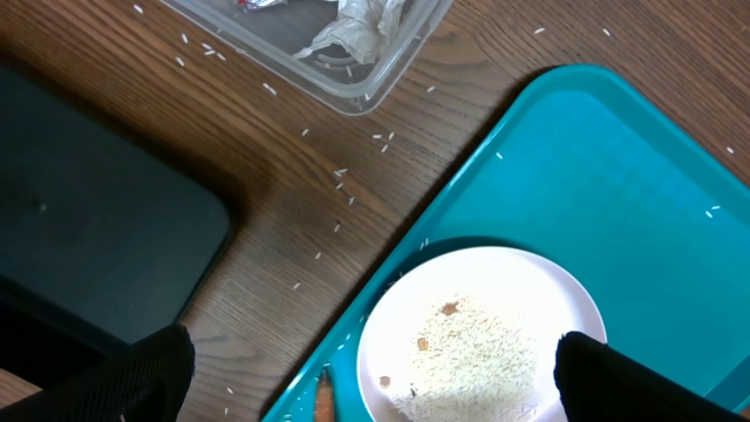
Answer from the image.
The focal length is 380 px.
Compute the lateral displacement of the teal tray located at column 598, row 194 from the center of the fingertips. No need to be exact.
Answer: My estimate is 0.16 metres to the right.
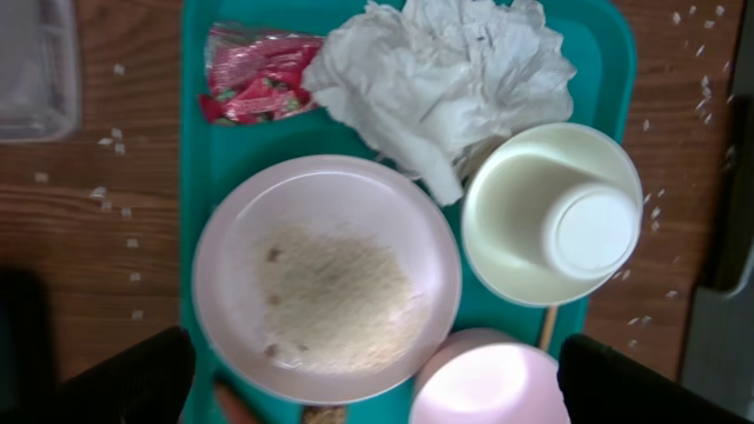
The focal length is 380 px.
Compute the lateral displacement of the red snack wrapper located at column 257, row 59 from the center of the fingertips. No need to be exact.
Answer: My estimate is 0.07 metres to the left.
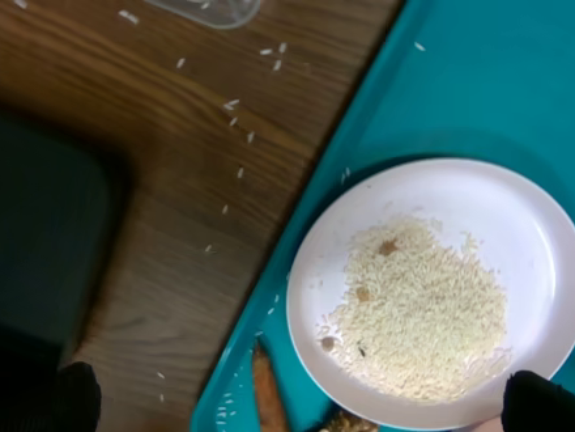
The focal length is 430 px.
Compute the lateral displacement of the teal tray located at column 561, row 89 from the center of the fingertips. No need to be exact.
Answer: My estimate is 0.15 metres to the right.
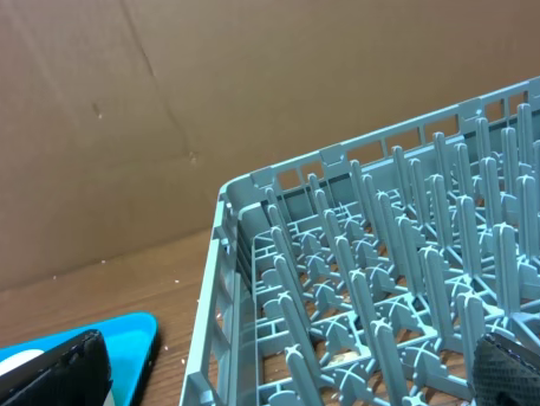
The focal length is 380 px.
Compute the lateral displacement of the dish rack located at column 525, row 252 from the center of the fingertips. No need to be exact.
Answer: My estimate is 0.21 metres to the right.
